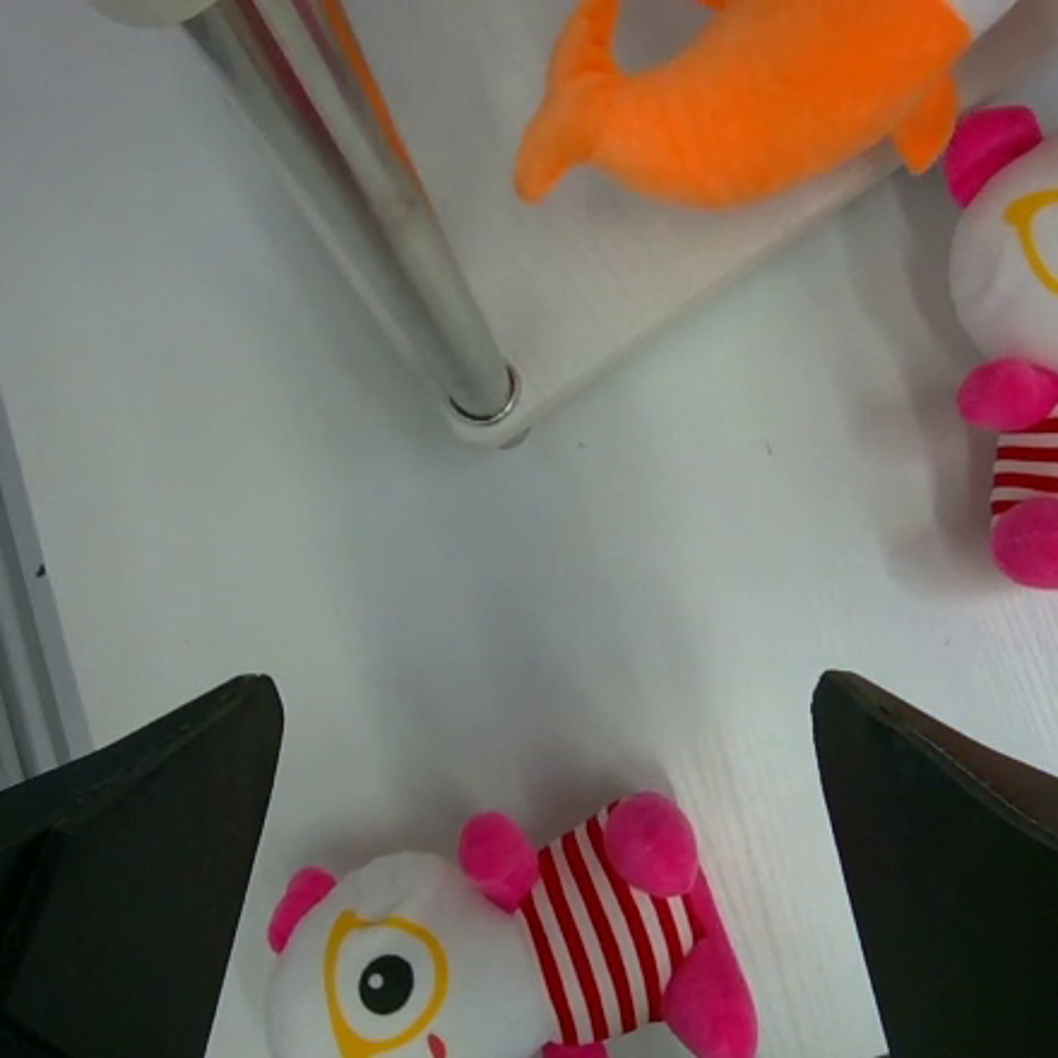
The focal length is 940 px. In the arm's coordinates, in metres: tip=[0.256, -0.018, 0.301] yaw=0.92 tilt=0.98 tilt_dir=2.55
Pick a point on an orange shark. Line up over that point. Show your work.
Orange shark: pixel (782, 90)
Going straight down, the gripper lands at: (607, 686)
Gap right in the picture ≈ 0.063 m
Gap up in the picture ≈ 0.186 m
Picture right, in the arm's axes = (cos(yaw), sin(yaw)) = (cos(0.92), sin(0.92)) = (0.606, 0.796)
Picture up, in the arm's axes = (-sin(yaw), cos(yaw)) = (-0.796, 0.606)
Move = gap right × picture right + gap up × picture up = 0.063 × (0.606, 0.796) + 0.186 × (-0.796, 0.606) = (-0.110, 0.163) m
New position = tip + move = (0.256, -0.018) + (-0.110, 0.163) = (0.146, 0.145) m
Length of the move = √((-0.110)² + 0.163²) = 0.197 m
Lined up before the move (within 0.02 m)? 0.197 ≥ 0.02, so no
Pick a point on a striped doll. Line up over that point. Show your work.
Striped doll: pixel (424, 979)
Going straight down, the gripper lands at: (607, 686)
Gap right in the picture ≈ -0.065 m
Gap up in the picture ≈ -0.107 m
Picture right, in the arm's axes = (cos(yaw), sin(yaw)) = (cos(0.92), sin(0.92)) = (0.606, 0.796)
Picture up, in the arm's axes = (-sin(yaw), cos(yaw)) = (-0.796, 0.606)
Move = gap right × picture right + gap up × picture up = -0.065 × (0.606, 0.796) + (-0.107) × (-0.796, 0.606) = (0.046, -0.117) m
New position = tip + move = (0.256, -0.018) + (0.046, -0.117) = (0.302, -0.135) m
Length of the move = √(0.046² + (-0.117)²) = 0.126 m
Lined up before the move (within 0.02 m)? 0.126 ≥ 0.02, so no
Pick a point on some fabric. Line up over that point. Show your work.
Fabric: pixel (611, 943)
Going straight down, the gripper lands at: (607, 686)
Gap right in the picture ≈ 0.003 m
Gap up in the picture ≈ -0.098 m
Picture right, in the arm's axes = (cos(yaw), sin(yaw)) = (cos(0.92), sin(0.92)) = (0.606, 0.796)
Picture up, in the arm's axes = (-sin(yaw), cos(yaw)) = (-0.796, 0.606)
Move = gap right × picture right + gap up × picture up = 0.003 × (0.606, 0.796) + (-0.098) × (-0.796, 0.606) = (0.080, -0.057) m
New position = tip + move = (0.256, -0.018) + (0.080, -0.057) = (0.336, -0.075) m
Length of the move = √(0.080² + (-0.057)²) = 0.098 m
Lined up before the move (within 0.02 m)? 0.098 ≥ 0.02, so no
